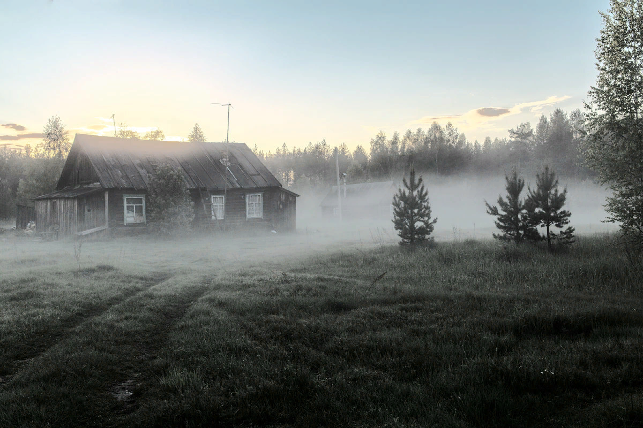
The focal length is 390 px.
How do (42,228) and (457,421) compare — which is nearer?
(457,421)

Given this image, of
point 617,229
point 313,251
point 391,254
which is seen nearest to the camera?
point 391,254

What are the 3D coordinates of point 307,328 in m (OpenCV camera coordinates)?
(-0.25, 2.06, 7.04)

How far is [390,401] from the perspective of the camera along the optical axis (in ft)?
14.5

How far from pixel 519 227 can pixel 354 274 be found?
8.59 metres

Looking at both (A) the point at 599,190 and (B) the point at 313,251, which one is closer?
(B) the point at 313,251

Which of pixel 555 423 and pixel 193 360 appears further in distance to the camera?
pixel 193 360

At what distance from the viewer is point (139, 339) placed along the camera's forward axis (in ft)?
22.5

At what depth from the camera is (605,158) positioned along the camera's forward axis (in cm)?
1477

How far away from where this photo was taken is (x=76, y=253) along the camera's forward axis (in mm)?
18125

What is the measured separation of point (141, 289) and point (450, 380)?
9.12 meters

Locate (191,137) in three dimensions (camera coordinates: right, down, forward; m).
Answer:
(-24.25, -14.29, 72.88)

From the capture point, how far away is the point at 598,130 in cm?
1524

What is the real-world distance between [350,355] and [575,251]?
43.2 ft

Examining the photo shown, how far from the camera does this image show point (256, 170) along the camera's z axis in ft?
112

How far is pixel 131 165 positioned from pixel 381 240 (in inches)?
784

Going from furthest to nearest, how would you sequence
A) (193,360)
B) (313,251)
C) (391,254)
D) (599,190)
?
(599,190) → (313,251) → (391,254) → (193,360)

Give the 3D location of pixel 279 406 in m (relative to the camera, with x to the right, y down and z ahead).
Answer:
(-0.48, 2.18, 4.45)

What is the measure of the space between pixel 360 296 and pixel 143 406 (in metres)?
5.80

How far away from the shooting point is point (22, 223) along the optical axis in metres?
30.7

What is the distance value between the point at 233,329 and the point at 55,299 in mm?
5174

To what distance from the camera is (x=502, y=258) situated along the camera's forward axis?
1413cm

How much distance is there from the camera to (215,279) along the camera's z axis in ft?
40.6
